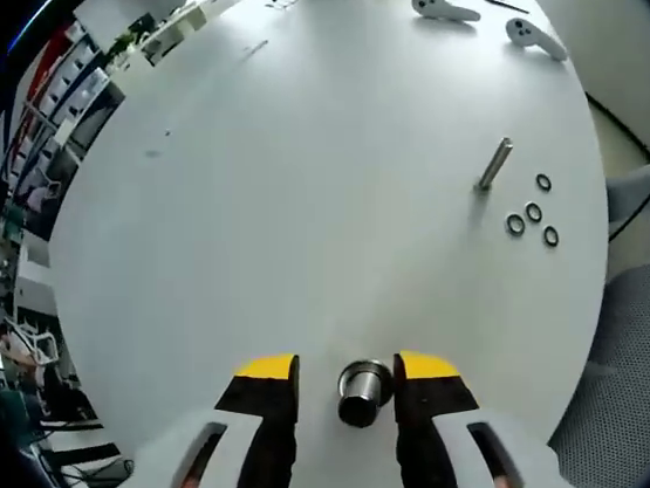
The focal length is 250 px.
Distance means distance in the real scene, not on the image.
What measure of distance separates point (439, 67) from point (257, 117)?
9.55 inches

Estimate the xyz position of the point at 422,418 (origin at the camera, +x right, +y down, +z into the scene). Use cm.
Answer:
(3.0, 5.7, 6.1)

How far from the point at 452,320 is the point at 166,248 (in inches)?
11.28

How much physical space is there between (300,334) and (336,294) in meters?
0.041

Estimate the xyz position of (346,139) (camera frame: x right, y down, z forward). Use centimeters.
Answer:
(1.9, -10.0, 22.3)

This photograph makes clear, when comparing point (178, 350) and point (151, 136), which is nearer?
point (178, 350)

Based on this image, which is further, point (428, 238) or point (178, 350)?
point (178, 350)

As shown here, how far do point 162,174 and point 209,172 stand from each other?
0.334 feet

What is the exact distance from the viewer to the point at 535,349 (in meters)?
0.128

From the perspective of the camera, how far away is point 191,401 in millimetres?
180

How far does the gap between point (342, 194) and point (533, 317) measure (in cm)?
19.0

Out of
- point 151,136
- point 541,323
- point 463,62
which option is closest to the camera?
point 541,323

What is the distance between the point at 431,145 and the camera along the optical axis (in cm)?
20.1

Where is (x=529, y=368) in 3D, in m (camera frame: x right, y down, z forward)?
(0.157, 0.097, 0.124)

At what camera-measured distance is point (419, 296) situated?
16.6 cm

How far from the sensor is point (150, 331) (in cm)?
21.4

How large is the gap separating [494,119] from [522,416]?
286 millimetres

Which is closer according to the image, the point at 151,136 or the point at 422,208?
the point at 422,208

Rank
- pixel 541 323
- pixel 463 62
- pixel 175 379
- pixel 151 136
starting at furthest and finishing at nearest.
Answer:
1. pixel 151 136
2. pixel 463 62
3. pixel 175 379
4. pixel 541 323

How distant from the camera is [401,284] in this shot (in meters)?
0.172

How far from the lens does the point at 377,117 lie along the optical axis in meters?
0.224

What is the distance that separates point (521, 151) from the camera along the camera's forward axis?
17.7cm

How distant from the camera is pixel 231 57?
367mm
